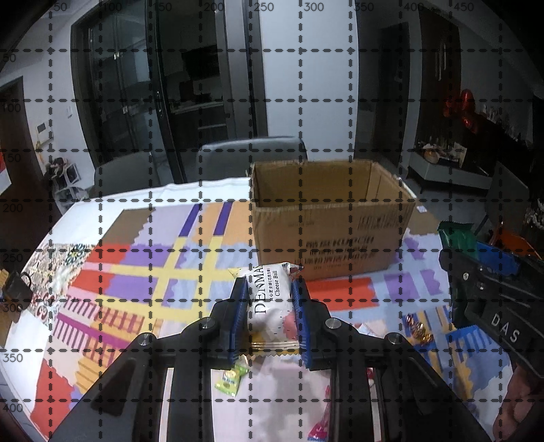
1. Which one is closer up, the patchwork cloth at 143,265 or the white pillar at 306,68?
the patchwork cloth
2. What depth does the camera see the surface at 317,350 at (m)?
~0.06 m
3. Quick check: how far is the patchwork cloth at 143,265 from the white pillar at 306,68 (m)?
~1.30 m
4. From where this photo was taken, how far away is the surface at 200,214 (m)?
~0.52 m
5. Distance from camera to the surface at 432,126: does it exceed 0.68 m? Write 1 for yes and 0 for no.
1
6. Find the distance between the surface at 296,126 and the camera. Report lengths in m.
~1.23 m
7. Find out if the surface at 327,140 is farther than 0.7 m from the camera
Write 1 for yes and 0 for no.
1
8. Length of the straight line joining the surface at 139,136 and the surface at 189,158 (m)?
~1.51 m
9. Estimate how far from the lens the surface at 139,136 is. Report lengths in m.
~1.35 m
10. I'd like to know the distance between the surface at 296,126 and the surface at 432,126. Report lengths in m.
~1.88 m
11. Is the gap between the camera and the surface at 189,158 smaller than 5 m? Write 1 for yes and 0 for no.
1
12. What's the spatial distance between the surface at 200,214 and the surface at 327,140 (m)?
~1.11 m
